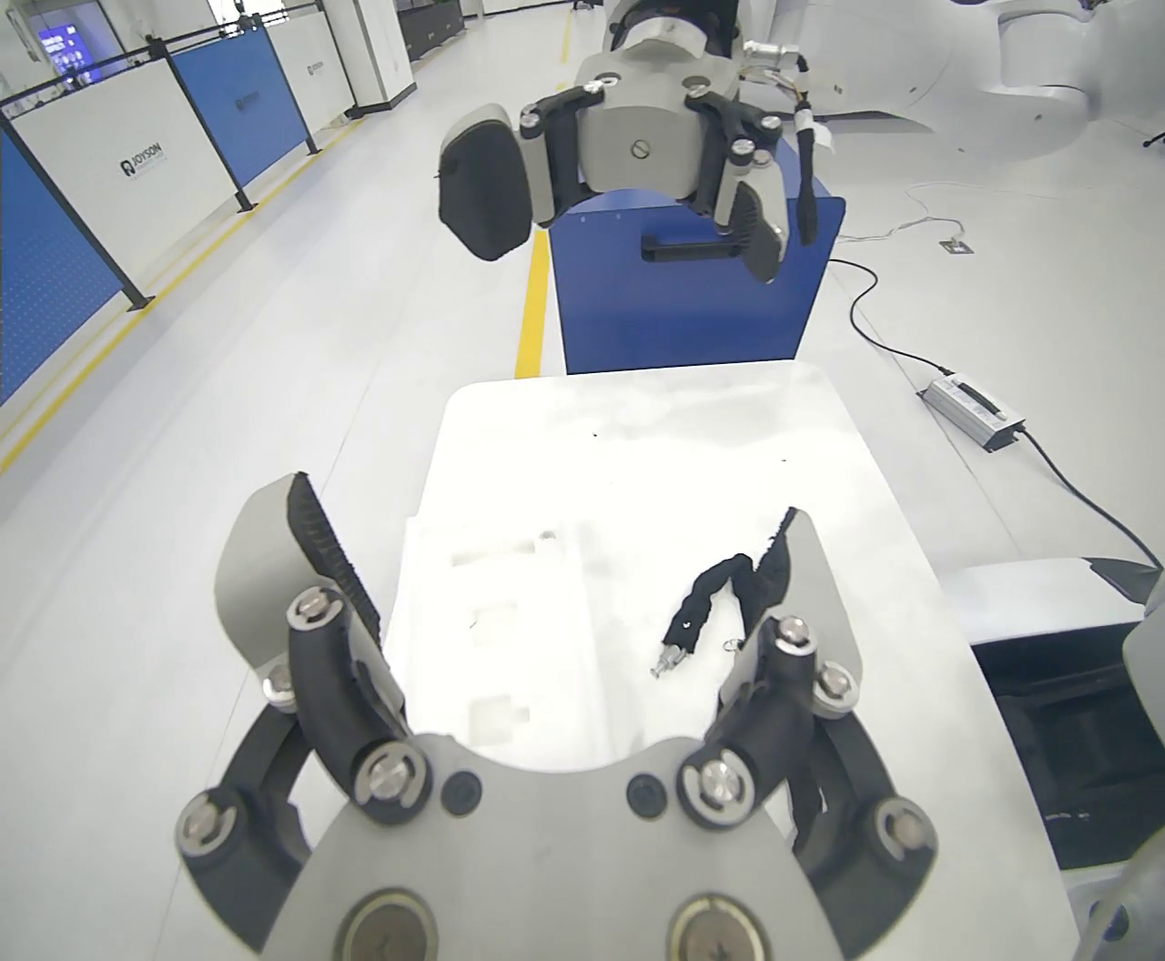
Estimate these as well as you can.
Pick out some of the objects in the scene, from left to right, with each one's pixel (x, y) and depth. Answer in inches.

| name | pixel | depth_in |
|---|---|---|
| white partition panel | [128, 151] | 96.9 |
| blue partition panel | [238, 85] | 125.0 |
| white partition panel | [305, 48] | 153.2 |
| black cable with connector | [806, 210] | 9.1 |
| silver power adapter | [993, 426] | 47.3 |

